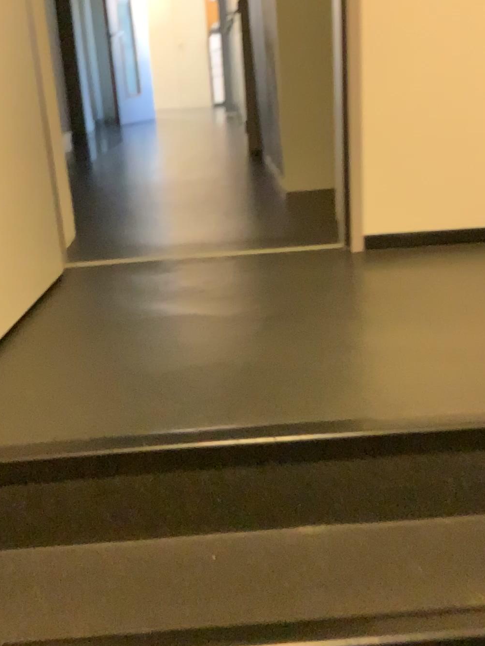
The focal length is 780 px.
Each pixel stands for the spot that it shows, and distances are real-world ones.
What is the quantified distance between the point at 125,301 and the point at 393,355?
0.79 meters

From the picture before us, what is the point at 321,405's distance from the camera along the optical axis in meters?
1.36

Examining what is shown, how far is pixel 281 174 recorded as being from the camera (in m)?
3.92

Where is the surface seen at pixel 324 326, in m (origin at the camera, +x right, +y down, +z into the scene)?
(0.18, 0.01, 1.75)

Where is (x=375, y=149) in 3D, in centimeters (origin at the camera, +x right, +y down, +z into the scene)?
(40, -53, 232)

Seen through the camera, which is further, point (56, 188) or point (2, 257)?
point (56, 188)

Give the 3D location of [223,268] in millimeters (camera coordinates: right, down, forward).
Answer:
(-57, -162, 2301)

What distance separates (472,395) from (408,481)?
0.21 m

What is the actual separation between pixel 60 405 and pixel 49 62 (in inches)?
59.1

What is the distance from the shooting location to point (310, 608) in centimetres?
113

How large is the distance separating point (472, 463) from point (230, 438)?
0.40 meters

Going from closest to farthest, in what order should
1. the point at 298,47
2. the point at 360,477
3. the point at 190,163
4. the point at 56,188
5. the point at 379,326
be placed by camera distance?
1. the point at 360,477
2. the point at 379,326
3. the point at 56,188
4. the point at 298,47
5. the point at 190,163

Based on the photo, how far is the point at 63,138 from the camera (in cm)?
278

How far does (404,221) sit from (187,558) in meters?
1.46

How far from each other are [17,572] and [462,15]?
1.89m

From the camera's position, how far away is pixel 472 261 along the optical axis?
2.21 m

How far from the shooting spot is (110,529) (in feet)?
4.27

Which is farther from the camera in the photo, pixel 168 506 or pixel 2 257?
pixel 2 257

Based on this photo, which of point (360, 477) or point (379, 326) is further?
point (379, 326)

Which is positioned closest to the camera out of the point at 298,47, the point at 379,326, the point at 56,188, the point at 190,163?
the point at 379,326

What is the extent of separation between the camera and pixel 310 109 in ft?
12.2

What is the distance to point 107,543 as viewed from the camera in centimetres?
129

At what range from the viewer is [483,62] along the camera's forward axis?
225cm
